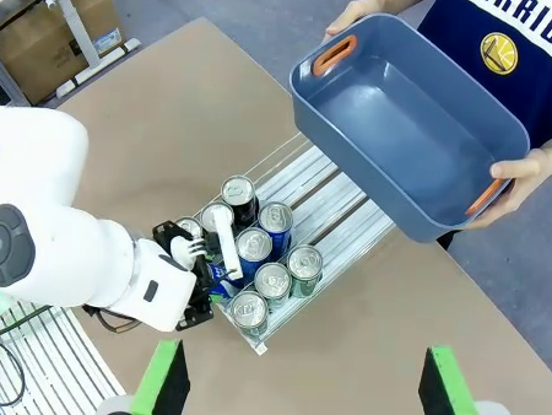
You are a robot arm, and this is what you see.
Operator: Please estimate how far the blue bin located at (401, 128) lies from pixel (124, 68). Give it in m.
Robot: 0.649 m.
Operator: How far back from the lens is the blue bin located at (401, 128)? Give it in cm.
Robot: 61.6 cm.
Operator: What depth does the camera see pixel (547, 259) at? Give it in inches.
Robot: 65.0 in.
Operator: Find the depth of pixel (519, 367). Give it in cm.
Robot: 67.4 cm.
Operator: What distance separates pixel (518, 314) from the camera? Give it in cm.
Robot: 157.2 cm.
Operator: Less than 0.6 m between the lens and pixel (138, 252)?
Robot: Yes.
